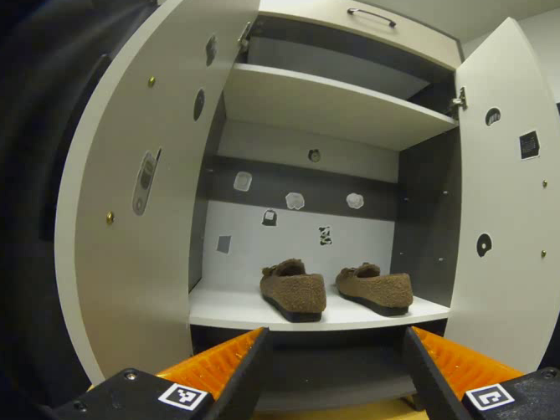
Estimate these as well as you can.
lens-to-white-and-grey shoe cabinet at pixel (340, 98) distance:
0.454 m
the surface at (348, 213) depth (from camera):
0.647 m
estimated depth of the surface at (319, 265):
0.642 m
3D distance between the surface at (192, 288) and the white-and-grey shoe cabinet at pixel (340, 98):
0.503 m
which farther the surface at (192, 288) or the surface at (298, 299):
the surface at (192, 288)
